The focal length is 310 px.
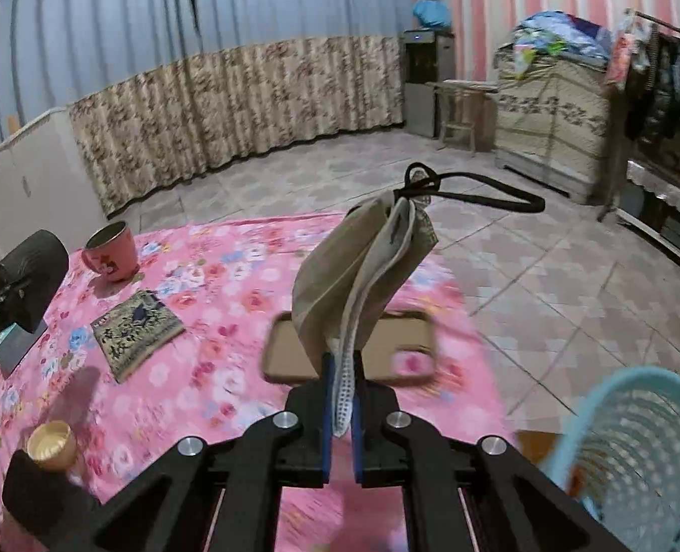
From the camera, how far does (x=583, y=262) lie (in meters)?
1.03

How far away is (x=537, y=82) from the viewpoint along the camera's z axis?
1286 millimetres

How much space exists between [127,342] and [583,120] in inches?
81.49

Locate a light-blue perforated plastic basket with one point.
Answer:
(648, 476)

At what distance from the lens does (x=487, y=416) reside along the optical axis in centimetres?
20.0

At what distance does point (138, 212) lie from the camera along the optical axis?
179.5 centimetres

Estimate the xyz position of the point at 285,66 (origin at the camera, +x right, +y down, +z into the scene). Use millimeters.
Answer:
(-430, -1658, 2007)

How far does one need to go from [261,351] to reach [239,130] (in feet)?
7.64

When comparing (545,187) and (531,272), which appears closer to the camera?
(531,272)

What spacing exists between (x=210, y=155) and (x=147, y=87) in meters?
0.76

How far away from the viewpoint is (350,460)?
183mm

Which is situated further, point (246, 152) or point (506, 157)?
point (246, 152)

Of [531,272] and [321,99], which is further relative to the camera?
[321,99]

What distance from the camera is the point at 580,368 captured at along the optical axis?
67.8 cm

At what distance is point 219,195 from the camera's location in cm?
180.2

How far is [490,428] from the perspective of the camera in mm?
191

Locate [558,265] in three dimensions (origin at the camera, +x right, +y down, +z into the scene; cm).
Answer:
(89.1, -4.6, 103.4)

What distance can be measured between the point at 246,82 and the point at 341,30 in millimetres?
928

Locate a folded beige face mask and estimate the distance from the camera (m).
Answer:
(364, 261), 0.101 m
